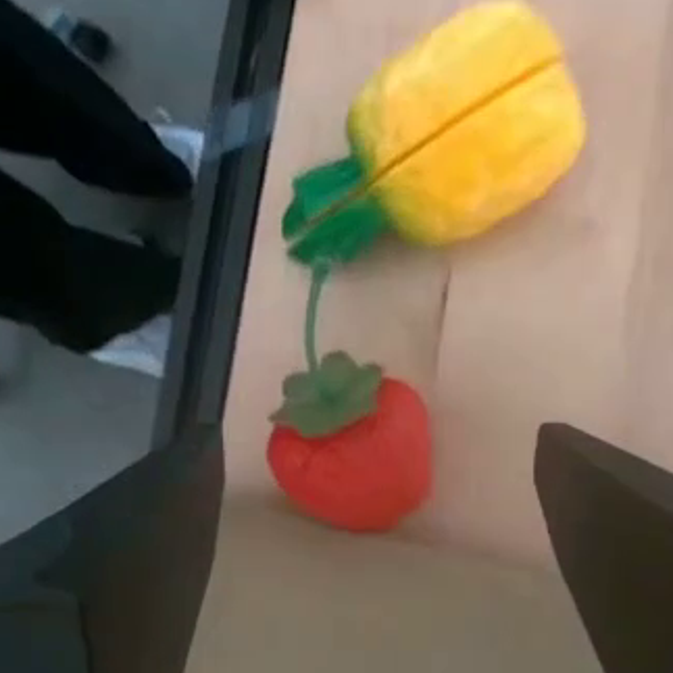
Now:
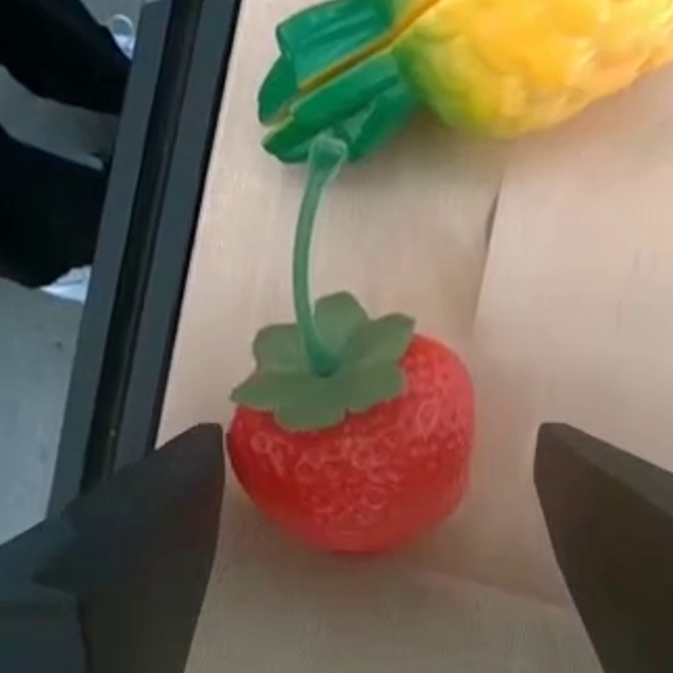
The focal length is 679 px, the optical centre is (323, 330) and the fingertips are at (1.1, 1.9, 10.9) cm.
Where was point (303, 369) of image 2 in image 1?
[314, 400]
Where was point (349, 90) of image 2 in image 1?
[339, 222]
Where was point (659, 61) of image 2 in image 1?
[535, 198]
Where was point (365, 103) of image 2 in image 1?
[350, 228]
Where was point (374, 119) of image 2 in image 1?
[356, 239]
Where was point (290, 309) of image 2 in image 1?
[305, 362]
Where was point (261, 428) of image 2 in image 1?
[289, 438]
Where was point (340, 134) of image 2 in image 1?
[335, 248]
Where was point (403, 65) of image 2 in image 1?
[372, 205]
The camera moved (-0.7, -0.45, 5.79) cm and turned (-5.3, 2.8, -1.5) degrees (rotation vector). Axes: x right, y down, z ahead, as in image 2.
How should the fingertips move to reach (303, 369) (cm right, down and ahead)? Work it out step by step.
Same point in image 1: (314, 400)
Lens distortion: small
Without the rotation = (314, 400) rotated by (5.3, -2.8, 1.5) degrees = (280, 336)
Shift in y = 336 - 369 = -33 px
Pixels from centre = 336 - 330 = 6 px
Depth = (focal length × move down - pixels from centre × move ahead) / shift = (679 × (-0.45) - 6 × 5.79) / (-33) = (-305.55 - 34.74) / (-33) = -340.29 / (-33) = 10.3 cm
Right of the camera = (x - centre x) × depth / focal length = (303 - 323) × 10.3 / 679 = -0.3 cm
Down from the camera = (y - centre y) × depth / focal length = (369 - 330) × 10.3 / 679 = 0.6 cm
From the fingertips = (right, down, depth) - fingertips = (-0.3, 0.6, 10.3) - (1.1, 1.9, 10.9) = (-1.4, -1.3, -0.6) cm
Between the fingers? maybe
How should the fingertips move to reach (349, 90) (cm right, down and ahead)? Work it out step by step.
Same point in image 1: (339, 222)
Lens distortion: small
Without the rotation = (339, 222) rotated by (5.3, -2.8, 1.5) degrees = (309, 156)
Shift in y = 156 - 90 = 66 px
Pixels from centre = 156 - 330 = -174 px
Depth = (focal length × move down - pixels from centre × move ahead) / shift = (679 × (-0.45) - (-174) × 5.79) / 66 = (-305.55 - (-1007.46)) / 66 = 701.91 / 66 = 10.6 cm
Right of the camera = (x - centre x) × depth / focal length = (349 - 323) × 10.6 / 679 = 0.4 cm
Down from the camera = (y - centre y) × depth / focal length = (90 - 330) × 10.6 / 679 = -3.7 cm
From the fingertips = (right, down, depth) - fingertips = (0.4, -3.7, 10.6) - (1.1, 1.9, 10.9) = (-0.7, -5.6, -0.3) cm
Between the fingers? no
